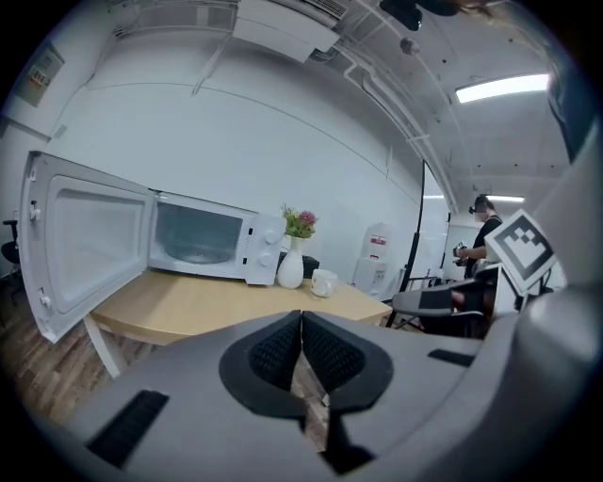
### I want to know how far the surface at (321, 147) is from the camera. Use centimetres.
141.5 cm

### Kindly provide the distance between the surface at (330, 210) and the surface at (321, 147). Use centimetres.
72.6 cm

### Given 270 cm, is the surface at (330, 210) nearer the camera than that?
yes

